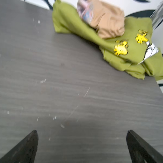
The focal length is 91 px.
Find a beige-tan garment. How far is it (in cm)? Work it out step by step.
Position in the image: (108, 21)
Edge pixels: (82, 19), (124, 19)
Span in the image = 124 − 82 = 42 px
Actual span ≈ 10.4 cm
Distance = focal length × actual span ÷ span in the image = 91 × 10.4 ÷ 42 = 22.5 cm
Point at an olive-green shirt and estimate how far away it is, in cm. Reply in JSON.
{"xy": [135, 59], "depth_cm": 22.3}
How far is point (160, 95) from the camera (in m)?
0.27
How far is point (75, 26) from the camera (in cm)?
23.3
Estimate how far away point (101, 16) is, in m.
0.22
